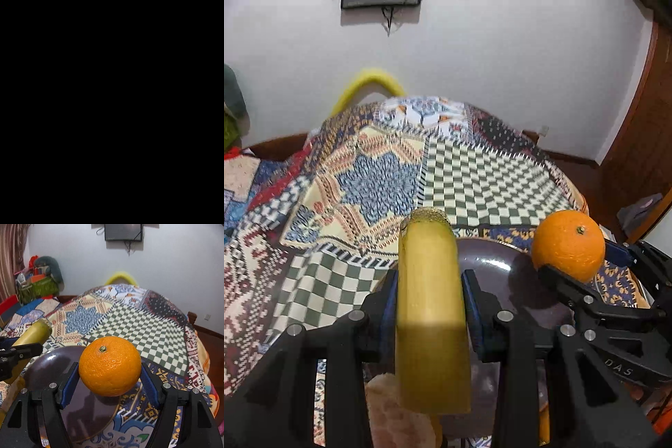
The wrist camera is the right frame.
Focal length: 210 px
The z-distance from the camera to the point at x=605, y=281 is 238 mm.
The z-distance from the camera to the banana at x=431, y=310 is 88 mm.
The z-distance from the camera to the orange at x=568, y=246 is 134 mm.
